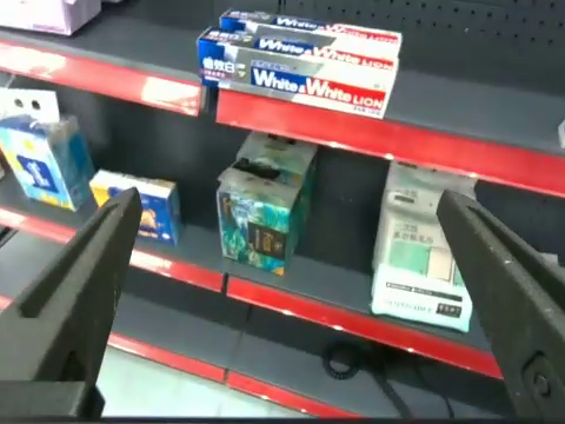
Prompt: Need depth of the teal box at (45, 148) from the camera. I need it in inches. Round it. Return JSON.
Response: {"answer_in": 28}

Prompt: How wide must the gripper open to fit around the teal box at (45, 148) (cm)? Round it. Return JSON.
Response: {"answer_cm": 16}

